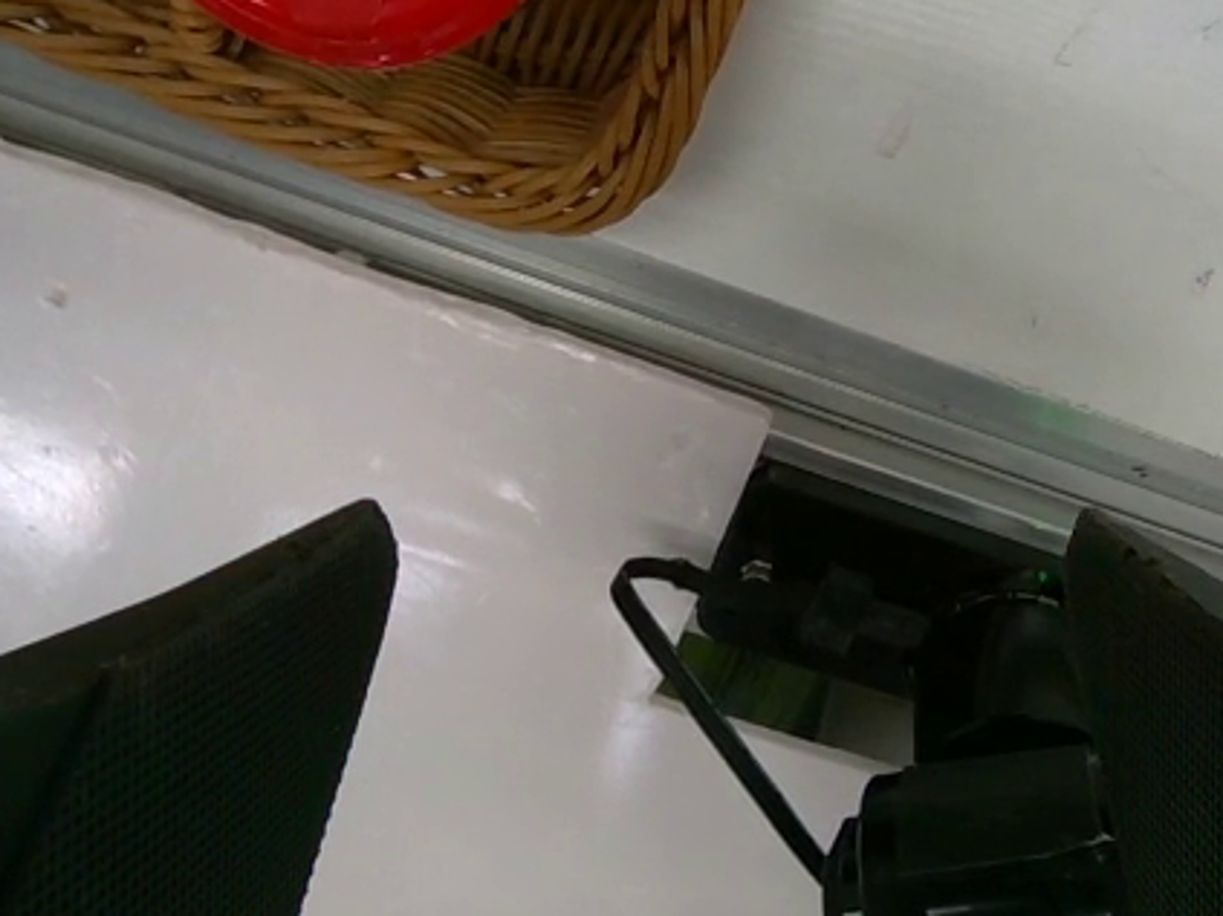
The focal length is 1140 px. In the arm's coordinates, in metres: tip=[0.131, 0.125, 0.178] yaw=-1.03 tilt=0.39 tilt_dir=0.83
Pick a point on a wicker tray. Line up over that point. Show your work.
Wicker tray: at (556, 122)
Going straight down, the gripper lands at: (827, 149)
Offset right in the image ≈ -0.061 m
Offset up in the image ≈ 0.015 m
Image right, in the arm's axes = (cos(yaw), sin(yaw)) = (cos(-1.03), sin(-1.03)) = (0.515, -0.857)
Image up, in the arm's axes = (-sin(yaw), cos(yaw)) = (0.857, 0.515)
Move = offset right × image right + offset up × image up = -0.061 × (0.515, -0.857) + 0.015 × (0.857, 0.515) = (-0.019, 0.060) m
Goal = tip + move = (0.131, 0.125) + (-0.019, 0.060) = (0.112, 0.185) m
Length of the move = √((-0.019)² + 0.060²) = 0.063 m
Lined up to begin with (within 0.02 m)? 0.063 ≥ 0.02, so no
